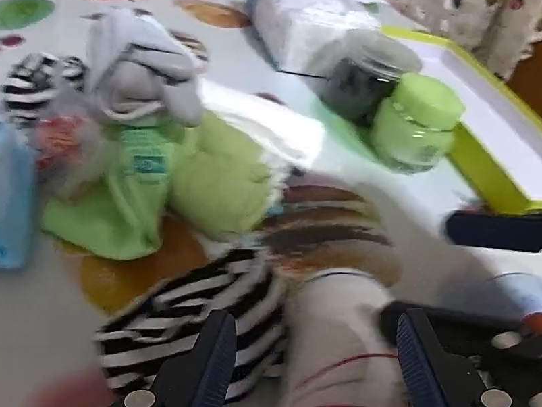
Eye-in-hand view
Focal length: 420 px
Rotate the picture 90 degrees clockwise: which edge, top or bottom, is the green jar at (414, 123) now closer to?
Answer:
Bottom
On a centred gripper, which side is a bumper pad against the green jar at (414, 123) least needed, left or right?
Answer:
Left
